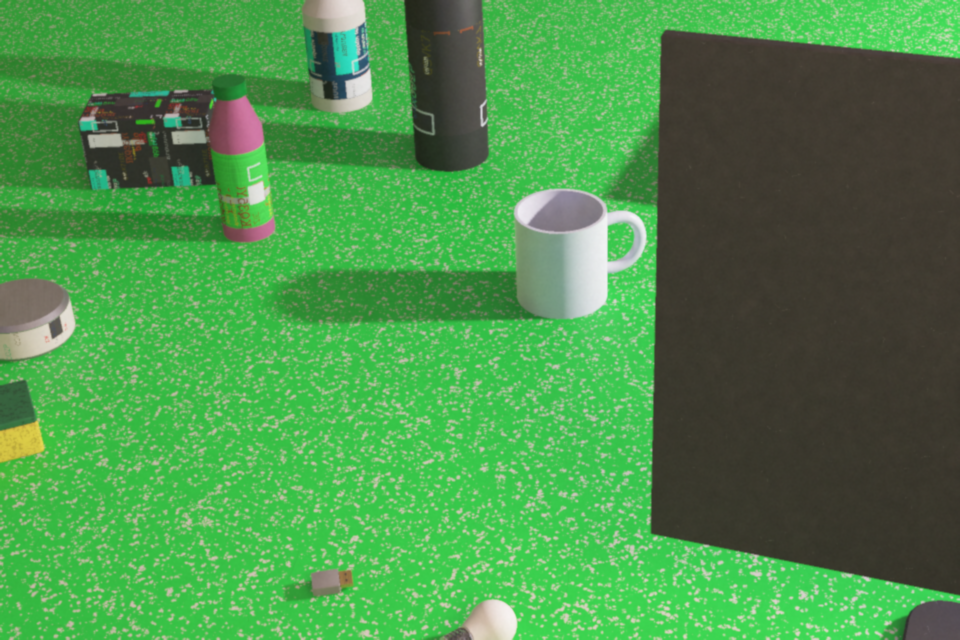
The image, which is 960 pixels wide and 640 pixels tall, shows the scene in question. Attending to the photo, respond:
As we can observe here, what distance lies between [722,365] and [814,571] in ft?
0.826

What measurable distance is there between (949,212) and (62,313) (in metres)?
0.803

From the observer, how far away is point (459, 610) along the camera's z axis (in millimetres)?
1043

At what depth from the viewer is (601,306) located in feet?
4.440

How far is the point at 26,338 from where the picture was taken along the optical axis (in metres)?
1.307

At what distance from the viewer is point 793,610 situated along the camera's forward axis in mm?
1030

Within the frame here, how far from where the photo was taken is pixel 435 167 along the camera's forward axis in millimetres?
1580

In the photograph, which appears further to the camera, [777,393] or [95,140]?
[95,140]

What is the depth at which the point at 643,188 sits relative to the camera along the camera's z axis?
153.1 centimetres

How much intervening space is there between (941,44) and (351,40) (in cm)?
67.7

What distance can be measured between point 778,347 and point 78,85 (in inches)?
45.93

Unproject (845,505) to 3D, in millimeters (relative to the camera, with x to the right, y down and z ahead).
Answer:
(210, 106, 897)

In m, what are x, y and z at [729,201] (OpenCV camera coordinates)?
(0.131, -0.062, 0.820)

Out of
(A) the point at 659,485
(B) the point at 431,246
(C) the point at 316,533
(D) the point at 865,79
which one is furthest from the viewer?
(B) the point at 431,246

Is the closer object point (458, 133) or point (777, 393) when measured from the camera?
point (777, 393)

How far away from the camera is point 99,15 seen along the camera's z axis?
6.501 feet

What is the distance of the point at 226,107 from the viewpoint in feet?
4.628
